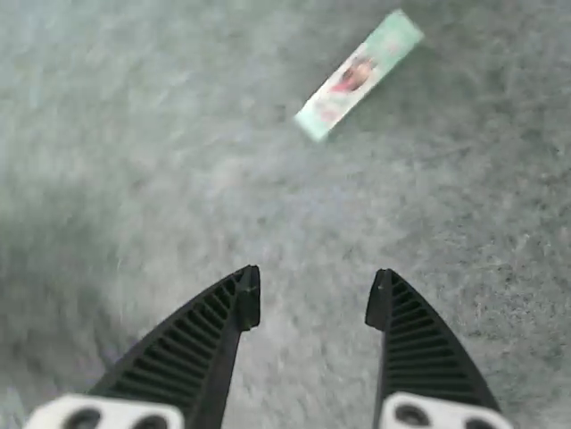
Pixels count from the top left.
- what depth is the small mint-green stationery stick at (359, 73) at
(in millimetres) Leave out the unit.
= 184
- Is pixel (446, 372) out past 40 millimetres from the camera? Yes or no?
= Yes.
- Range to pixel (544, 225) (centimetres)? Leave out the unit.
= 18.8
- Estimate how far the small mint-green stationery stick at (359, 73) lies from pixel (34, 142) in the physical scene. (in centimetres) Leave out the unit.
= 17.4
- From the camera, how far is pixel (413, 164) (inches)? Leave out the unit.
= 7.5
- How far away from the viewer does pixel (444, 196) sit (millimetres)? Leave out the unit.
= 192
